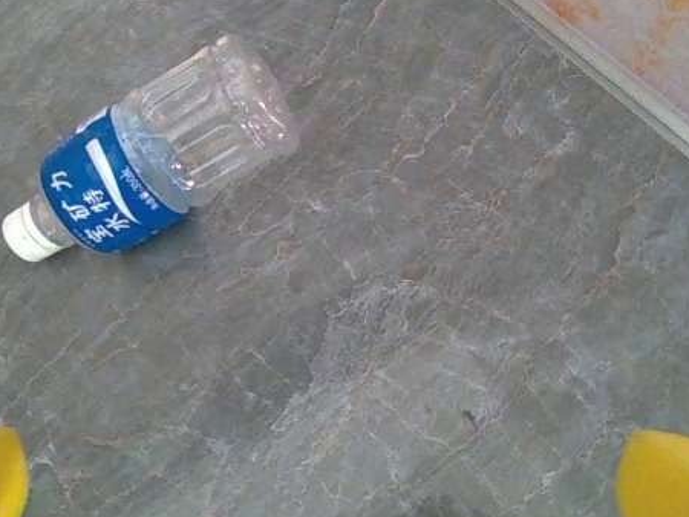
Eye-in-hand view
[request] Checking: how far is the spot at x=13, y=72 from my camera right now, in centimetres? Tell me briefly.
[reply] Depth: 39.4 centimetres.
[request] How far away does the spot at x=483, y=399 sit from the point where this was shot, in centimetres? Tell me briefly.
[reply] Depth: 27.1 centimetres.
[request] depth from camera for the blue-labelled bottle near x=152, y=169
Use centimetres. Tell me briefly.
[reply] Roughly 27.8 centimetres from the viewpoint.
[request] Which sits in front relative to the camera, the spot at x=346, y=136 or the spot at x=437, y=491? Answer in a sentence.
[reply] The closer one is the spot at x=437, y=491.
